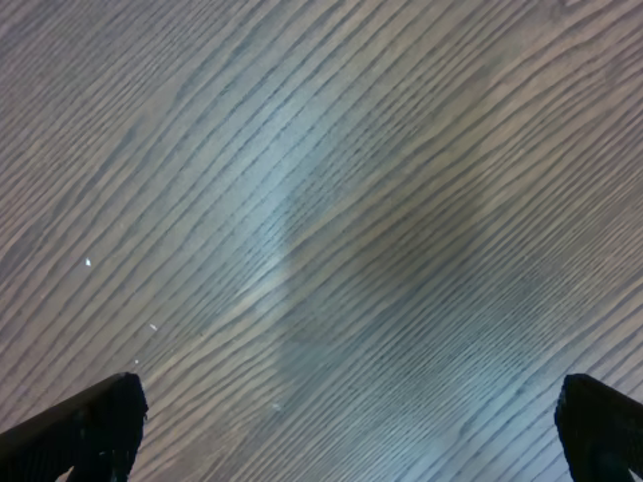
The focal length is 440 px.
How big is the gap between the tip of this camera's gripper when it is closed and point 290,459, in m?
0.229

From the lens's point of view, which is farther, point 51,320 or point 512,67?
point 51,320

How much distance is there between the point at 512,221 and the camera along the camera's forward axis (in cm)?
26.5

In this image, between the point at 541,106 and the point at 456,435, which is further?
the point at 456,435

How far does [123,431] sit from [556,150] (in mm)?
267

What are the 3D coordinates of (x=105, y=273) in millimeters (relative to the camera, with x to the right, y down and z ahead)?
(-137, 21, 283)

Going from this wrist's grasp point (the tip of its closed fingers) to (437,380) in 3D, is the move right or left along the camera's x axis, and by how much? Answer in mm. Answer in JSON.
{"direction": "right", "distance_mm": 71}

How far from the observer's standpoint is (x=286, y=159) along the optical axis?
0.268 m

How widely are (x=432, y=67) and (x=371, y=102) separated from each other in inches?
1.63

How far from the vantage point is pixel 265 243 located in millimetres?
275

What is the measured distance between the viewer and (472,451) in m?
0.285

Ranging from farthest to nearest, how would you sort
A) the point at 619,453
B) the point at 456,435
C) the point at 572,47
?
the point at 456,435
the point at 572,47
the point at 619,453

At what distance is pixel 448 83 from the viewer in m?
0.257

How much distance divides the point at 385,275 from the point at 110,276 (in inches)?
6.87

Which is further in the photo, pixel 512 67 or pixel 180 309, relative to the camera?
pixel 180 309

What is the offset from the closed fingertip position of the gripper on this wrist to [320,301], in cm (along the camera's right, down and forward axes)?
(-0.5, 0.4, 18.3)

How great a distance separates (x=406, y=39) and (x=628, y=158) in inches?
6.12

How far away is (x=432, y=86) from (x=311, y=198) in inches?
3.92

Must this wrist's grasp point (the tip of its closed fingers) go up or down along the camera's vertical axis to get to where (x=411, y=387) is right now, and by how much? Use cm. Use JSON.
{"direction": "down", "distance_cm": 6.2}

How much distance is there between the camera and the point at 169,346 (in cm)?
28.7

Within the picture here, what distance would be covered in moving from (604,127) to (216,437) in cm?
31.7

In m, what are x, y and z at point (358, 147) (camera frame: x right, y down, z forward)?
(0.023, -0.057, 0.264)

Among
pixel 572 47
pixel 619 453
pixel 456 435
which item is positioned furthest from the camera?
pixel 456 435

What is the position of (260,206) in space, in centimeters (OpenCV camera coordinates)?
(-3.7, -2.1, 27.2)

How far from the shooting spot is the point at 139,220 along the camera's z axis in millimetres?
277

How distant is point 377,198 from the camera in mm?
267

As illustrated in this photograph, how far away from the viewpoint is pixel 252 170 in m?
0.270
